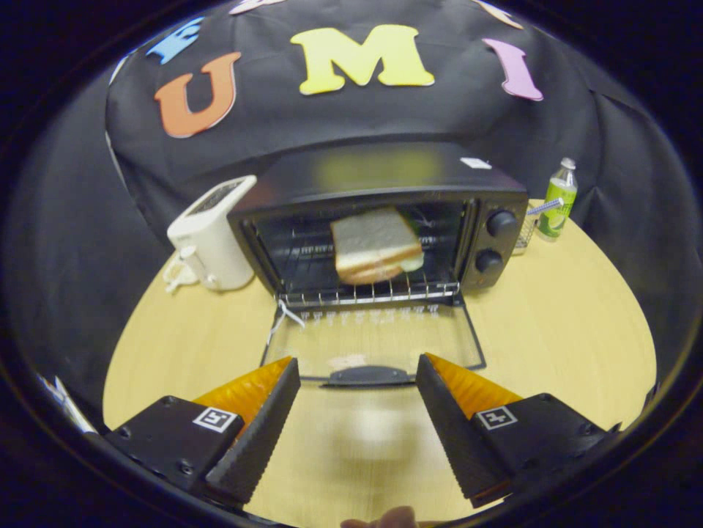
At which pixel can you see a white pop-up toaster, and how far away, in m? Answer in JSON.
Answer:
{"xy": [212, 235], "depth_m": 0.310}

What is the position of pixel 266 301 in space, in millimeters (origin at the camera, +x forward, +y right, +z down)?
(363, -138, 70)

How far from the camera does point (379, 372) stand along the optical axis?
239 millimetres

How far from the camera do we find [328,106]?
1.516 ft

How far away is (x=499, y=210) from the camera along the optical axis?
0.205 m

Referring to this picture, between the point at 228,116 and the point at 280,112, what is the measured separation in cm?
15.0

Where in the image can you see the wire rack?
(370,293)

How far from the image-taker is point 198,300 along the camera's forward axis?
1.243 ft

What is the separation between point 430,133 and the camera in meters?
0.512

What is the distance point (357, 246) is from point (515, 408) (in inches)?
9.86

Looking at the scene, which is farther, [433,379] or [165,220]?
[165,220]

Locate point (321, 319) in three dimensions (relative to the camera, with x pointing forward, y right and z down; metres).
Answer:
(0.321, -0.043, 0.089)

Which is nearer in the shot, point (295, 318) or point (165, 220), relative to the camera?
point (295, 318)

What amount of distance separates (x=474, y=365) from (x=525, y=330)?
0.341 feet

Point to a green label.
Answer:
(558, 199)

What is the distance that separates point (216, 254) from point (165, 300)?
219mm

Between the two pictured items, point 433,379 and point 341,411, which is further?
point 341,411

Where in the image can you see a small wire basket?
[526,233]

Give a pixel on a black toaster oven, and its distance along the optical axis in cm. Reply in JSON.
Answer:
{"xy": [388, 194], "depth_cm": 20.8}

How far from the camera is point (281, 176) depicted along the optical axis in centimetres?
28.7

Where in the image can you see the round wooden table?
(556, 345)

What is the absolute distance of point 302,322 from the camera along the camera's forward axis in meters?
0.319

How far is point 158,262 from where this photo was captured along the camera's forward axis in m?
0.626
